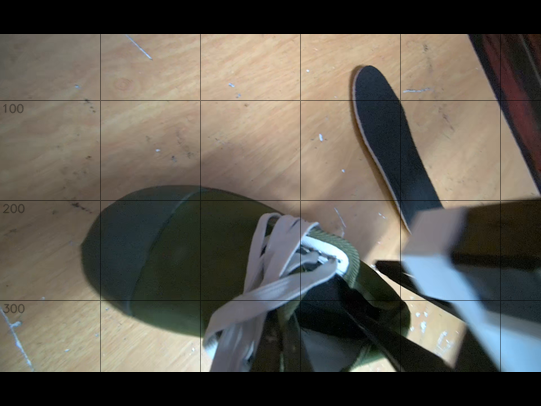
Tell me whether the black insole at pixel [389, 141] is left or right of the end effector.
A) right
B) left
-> A
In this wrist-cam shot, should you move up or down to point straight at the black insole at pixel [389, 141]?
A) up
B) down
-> A
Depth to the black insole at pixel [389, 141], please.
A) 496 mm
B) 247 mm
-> B
